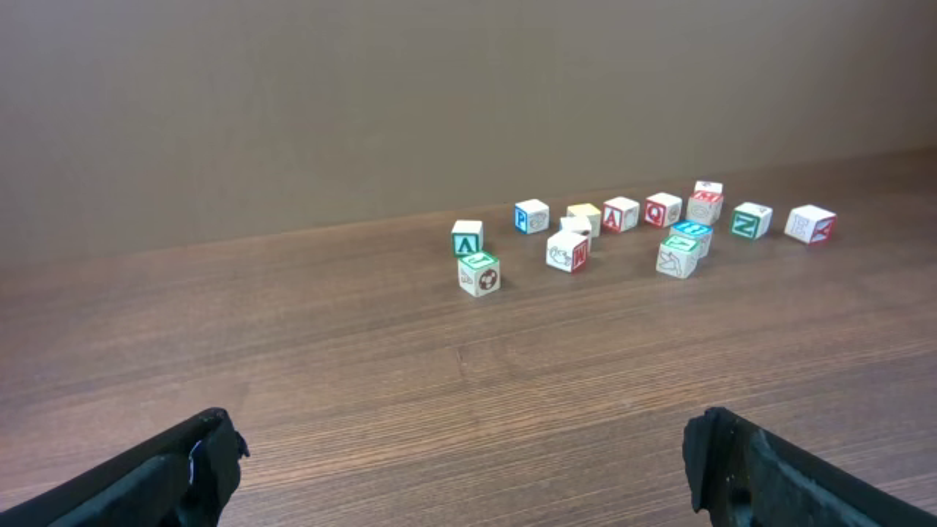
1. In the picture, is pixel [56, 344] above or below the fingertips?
above
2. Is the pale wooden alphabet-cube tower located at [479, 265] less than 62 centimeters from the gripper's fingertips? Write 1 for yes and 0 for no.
1
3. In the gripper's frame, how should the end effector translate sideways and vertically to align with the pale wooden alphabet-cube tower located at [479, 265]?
right by 0.8 centimeters / down by 12.3 centimeters
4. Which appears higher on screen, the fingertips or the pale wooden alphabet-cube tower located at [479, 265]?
the pale wooden alphabet-cube tower located at [479, 265]
